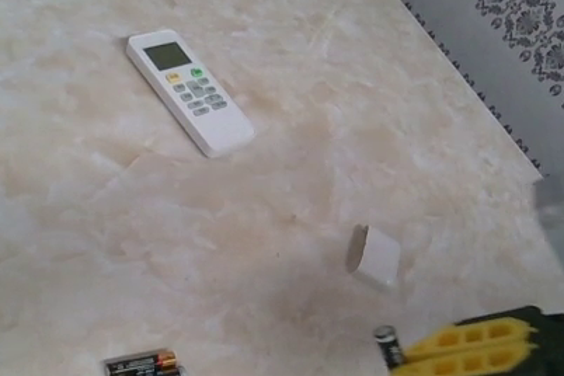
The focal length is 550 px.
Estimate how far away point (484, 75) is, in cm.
75.6
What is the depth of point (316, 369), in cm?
39.1
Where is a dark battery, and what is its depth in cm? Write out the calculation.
Position in the image: (385, 334)
Edges: (381, 326), (399, 365)
Span in the image = √((399 - 381)² + (365 - 326)²) = 43 px
True span ≈ 2.0 cm
Distance from the camera = focal length × true span / span in the image = 550 × 2.0 / 43 = 25.6 cm
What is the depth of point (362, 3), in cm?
70.2
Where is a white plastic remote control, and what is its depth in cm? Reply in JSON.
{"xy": [197, 100], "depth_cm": 46.4}
